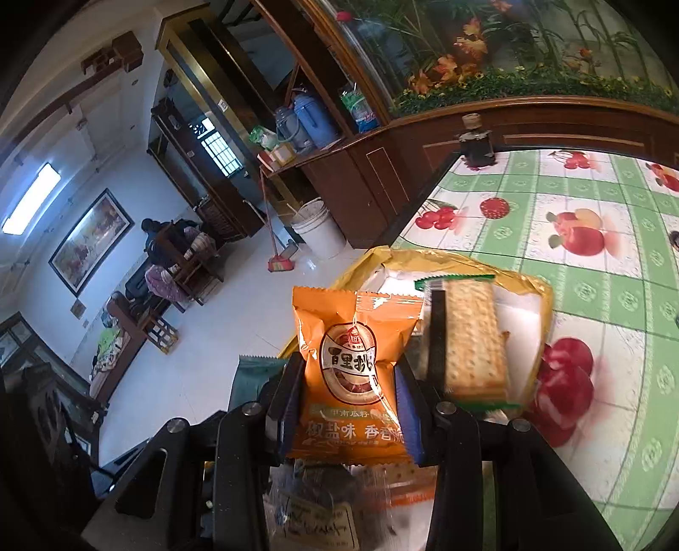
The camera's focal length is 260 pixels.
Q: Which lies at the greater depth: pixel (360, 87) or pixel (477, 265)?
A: Pixel (360, 87) is deeper.
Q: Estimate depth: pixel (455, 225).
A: I'd say 30.9 centimetres.
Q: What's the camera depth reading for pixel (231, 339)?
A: Roughly 192.7 centimetres from the viewpoint.
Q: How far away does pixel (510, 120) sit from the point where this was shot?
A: Close to 72.0 centimetres.
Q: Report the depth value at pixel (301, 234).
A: Close to 187.2 centimetres.
